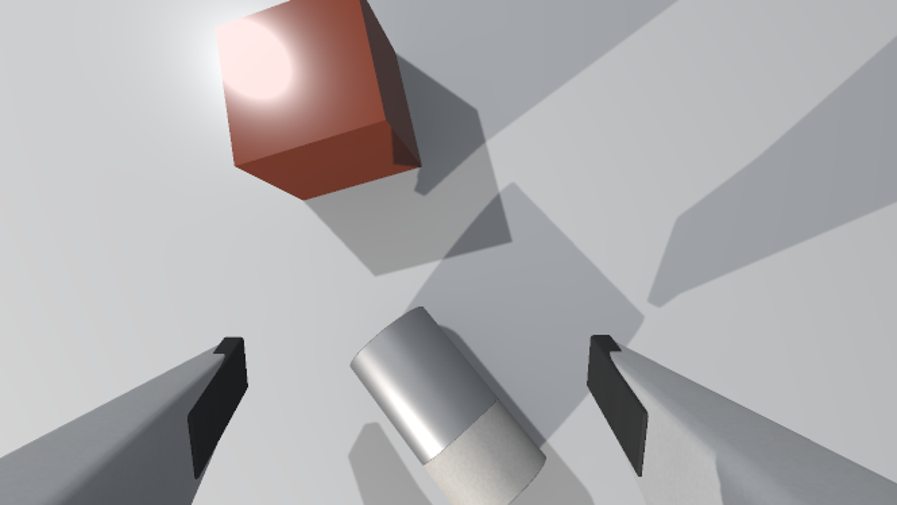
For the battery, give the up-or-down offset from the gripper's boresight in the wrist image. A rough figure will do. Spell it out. down eleven millimetres
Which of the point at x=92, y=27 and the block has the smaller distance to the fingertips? the block
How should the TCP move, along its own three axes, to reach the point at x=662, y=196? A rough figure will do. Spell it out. right seventy millimetres, up thirty-six millimetres, forward twenty-eight millimetres
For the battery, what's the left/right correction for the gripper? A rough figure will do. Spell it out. right eight millimetres
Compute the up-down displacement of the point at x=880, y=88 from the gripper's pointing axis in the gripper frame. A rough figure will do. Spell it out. up sixty-six millimetres
